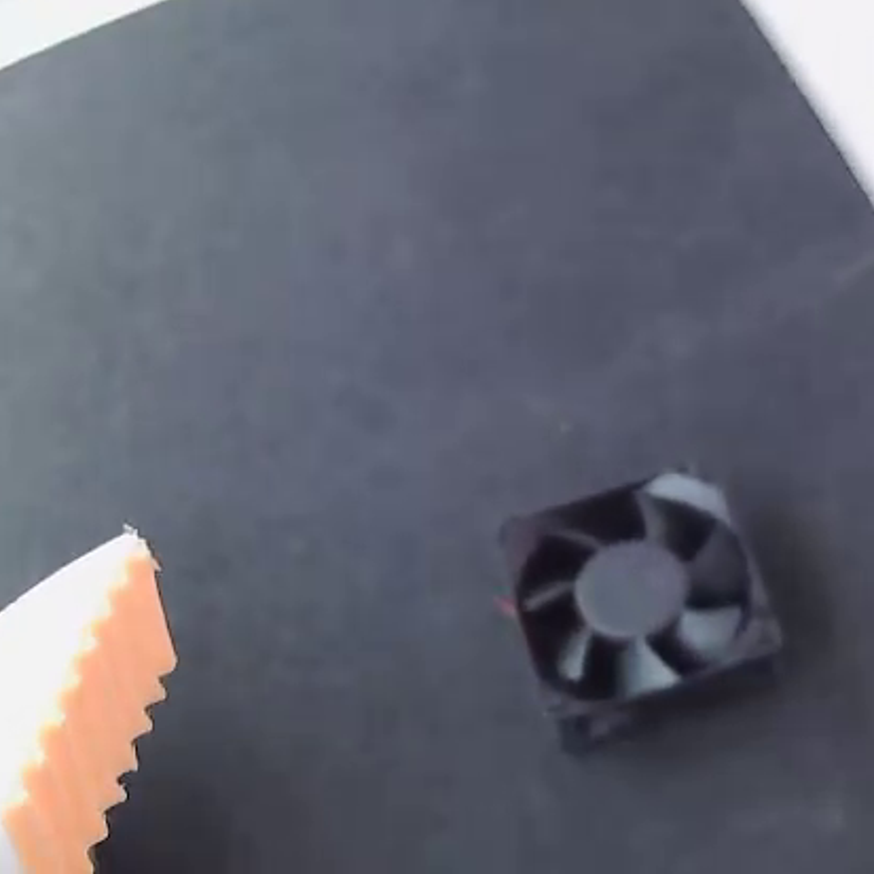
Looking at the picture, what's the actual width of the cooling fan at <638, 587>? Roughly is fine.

9 cm or so.

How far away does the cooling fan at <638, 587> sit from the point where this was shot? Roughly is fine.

44 cm.

